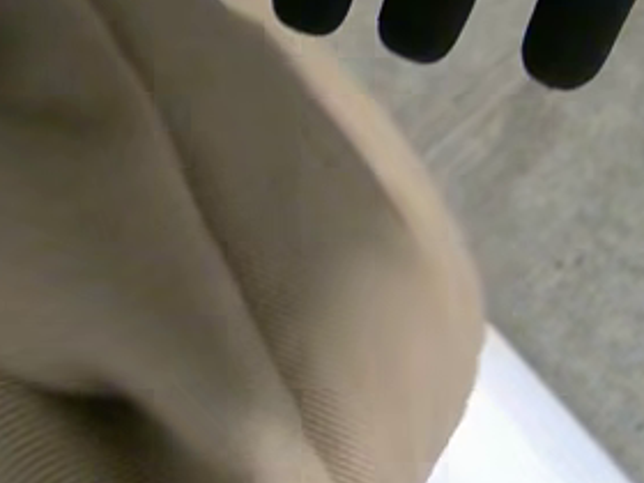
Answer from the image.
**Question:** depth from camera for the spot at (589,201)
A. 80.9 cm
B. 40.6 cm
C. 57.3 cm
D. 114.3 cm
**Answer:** C

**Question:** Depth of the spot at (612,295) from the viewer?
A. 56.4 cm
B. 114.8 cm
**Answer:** A

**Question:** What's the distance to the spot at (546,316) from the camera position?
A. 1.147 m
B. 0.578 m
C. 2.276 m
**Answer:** B

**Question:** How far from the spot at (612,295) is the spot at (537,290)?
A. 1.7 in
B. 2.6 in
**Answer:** A

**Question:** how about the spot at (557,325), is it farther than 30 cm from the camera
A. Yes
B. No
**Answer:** A

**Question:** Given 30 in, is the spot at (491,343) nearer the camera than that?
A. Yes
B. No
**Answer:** A

